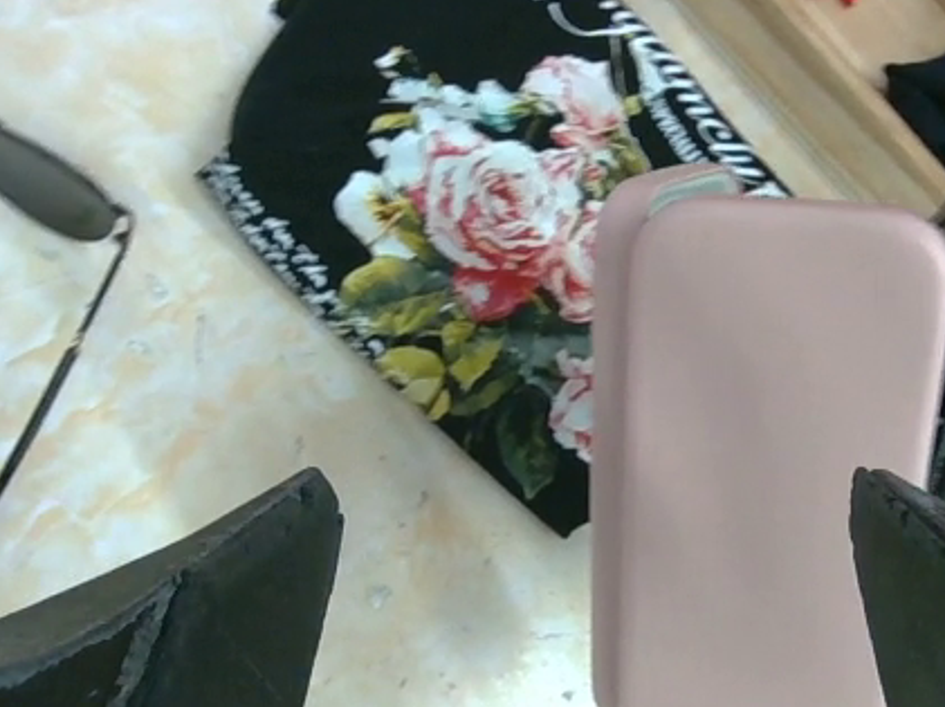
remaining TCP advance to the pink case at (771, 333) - 47 mm
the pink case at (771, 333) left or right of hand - Right
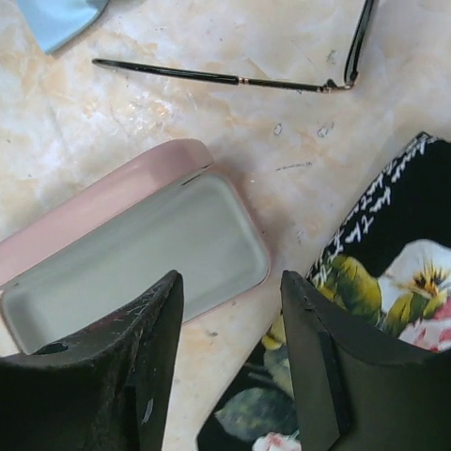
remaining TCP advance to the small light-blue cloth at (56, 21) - 147 mm
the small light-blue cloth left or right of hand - Left
